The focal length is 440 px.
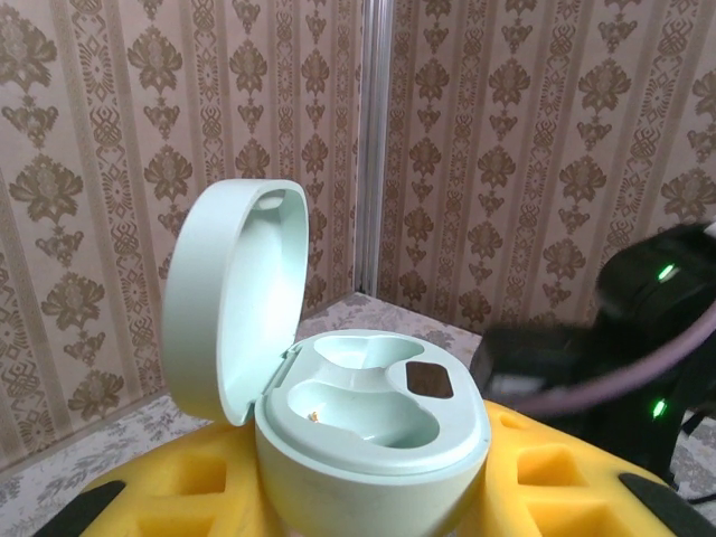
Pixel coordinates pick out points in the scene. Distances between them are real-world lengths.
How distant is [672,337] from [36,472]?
0.611m

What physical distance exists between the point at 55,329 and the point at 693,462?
2.582 feet

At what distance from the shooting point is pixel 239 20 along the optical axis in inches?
23.50

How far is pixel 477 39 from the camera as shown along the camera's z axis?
71.4 cm

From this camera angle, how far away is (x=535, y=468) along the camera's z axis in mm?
68

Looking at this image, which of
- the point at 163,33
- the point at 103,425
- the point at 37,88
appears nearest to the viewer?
the point at 37,88

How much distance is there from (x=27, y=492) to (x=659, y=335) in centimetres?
59.2

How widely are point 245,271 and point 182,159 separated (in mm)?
564

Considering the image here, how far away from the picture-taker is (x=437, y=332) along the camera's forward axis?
2.615 feet

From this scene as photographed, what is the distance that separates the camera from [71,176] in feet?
1.584

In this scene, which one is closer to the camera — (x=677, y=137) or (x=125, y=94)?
(x=125, y=94)

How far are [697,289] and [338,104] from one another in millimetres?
699

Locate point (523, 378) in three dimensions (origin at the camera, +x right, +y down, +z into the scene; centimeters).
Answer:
(9.3, 6.3, 25.1)

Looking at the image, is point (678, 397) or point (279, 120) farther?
point (279, 120)

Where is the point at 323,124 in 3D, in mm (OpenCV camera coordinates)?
(-68, -260, 782)

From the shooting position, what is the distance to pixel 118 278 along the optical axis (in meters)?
0.554

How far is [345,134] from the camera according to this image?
837mm

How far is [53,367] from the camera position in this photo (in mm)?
518

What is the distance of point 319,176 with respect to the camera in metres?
0.809

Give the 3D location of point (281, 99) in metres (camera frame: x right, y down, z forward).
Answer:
(-0.128, -0.271, 0.692)

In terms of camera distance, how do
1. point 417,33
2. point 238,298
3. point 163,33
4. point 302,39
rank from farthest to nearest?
point 417,33, point 302,39, point 163,33, point 238,298

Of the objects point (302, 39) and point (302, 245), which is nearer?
point (302, 245)

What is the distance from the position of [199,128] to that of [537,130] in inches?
20.32
